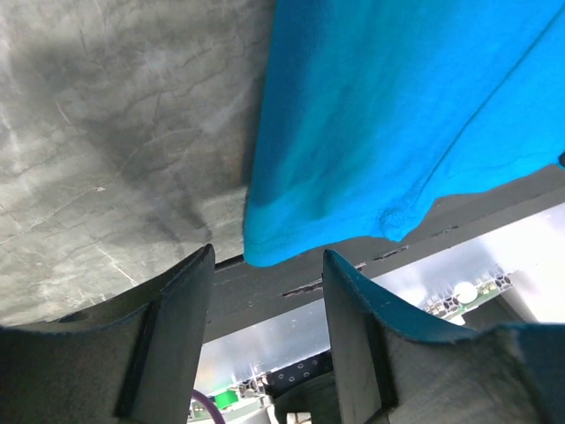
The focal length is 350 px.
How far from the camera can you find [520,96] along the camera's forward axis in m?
0.138

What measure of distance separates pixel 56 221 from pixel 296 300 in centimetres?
18.7

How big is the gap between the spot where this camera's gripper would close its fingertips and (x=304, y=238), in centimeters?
2.5

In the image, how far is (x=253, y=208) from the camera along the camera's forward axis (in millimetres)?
139

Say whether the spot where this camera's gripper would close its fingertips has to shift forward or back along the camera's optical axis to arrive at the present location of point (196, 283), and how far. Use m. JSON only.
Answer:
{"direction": "back", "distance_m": 0.029}

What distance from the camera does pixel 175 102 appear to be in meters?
0.089

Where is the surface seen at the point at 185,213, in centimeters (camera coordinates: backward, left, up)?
(-13.2, 3.7, 0.0)

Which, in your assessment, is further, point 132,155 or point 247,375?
point 247,375

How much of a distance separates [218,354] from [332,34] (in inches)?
12.75

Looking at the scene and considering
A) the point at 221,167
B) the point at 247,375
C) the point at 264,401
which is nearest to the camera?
the point at 221,167

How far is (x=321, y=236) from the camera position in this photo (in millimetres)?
172

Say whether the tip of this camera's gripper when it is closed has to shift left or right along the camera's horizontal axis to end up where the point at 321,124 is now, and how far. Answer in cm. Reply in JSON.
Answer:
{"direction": "right", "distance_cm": 1.9}

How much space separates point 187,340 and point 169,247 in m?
0.050

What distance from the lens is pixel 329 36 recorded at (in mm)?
85

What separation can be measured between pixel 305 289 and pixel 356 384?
6.33 inches

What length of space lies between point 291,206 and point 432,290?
0.419 metres

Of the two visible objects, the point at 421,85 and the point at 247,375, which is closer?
the point at 421,85

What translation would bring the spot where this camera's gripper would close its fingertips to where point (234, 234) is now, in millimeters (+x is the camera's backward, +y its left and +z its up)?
(-10, 16, 8)

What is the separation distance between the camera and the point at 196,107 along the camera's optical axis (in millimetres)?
93

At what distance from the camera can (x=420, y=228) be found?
23.0cm

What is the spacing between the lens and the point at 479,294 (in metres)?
0.721

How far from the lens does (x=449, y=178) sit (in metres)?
0.174

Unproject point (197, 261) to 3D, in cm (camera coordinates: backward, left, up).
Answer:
(-12.5, 3.0, -1.7)

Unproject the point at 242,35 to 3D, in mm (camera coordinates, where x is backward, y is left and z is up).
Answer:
(-80, 9, 42)

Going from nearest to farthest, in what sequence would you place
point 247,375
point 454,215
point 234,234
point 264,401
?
point 234,234
point 454,215
point 247,375
point 264,401

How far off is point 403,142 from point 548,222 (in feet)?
1.125
